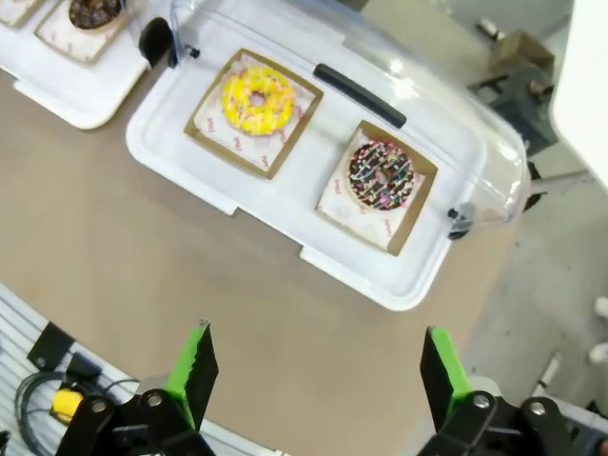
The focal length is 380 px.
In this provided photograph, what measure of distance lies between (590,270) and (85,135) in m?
2.293

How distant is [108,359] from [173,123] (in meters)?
0.333

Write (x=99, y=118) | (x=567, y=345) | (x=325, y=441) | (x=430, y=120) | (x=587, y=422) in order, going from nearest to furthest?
(x=430, y=120) → (x=99, y=118) → (x=325, y=441) → (x=587, y=422) → (x=567, y=345)

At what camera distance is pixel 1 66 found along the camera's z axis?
414 millimetres

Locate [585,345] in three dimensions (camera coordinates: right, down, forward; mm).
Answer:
(1603, 653, 1662)

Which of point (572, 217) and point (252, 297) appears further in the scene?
point (572, 217)

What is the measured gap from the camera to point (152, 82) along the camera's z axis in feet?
1.564

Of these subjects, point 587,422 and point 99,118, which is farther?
point 587,422

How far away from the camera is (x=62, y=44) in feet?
1.457

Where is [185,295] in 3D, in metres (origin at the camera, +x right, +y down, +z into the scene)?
(-0.155, 0.088, 0.477)

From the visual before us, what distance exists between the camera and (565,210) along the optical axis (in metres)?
1.660

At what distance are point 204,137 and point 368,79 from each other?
23.6 cm

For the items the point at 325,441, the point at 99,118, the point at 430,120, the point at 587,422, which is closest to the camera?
the point at 430,120

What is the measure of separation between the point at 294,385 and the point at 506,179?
0.381m

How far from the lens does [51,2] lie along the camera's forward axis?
1.441 ft

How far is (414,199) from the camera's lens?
52.6cm

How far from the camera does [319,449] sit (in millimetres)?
500

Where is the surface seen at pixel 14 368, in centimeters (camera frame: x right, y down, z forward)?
(-55.8, 26.5, 54.2)

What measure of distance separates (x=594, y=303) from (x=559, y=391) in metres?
0.536

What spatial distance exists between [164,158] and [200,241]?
0.120 m

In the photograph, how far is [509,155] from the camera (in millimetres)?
385

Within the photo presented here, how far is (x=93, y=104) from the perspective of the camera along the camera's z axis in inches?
17.83
